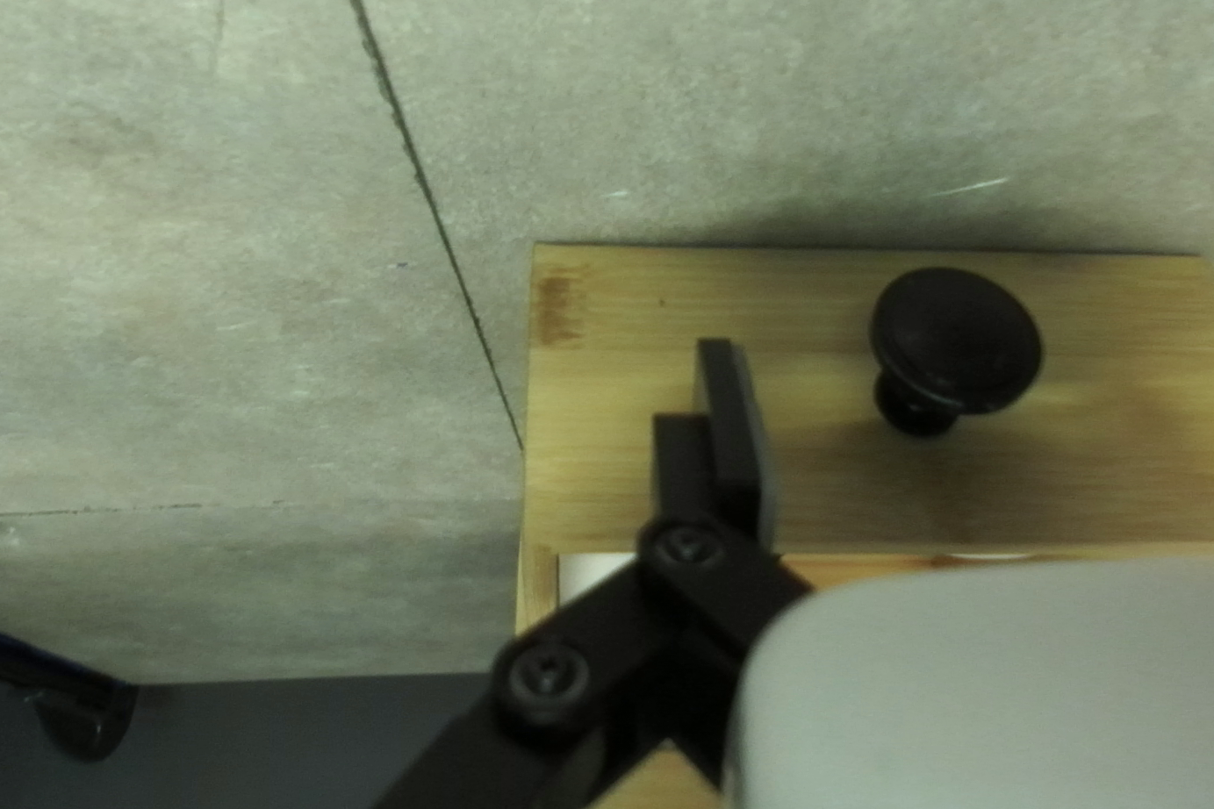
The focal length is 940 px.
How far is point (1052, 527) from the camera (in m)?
0.17
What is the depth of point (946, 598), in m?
0.08
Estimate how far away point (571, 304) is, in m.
0.20
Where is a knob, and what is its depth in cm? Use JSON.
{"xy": [958, 340], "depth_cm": 16.6}
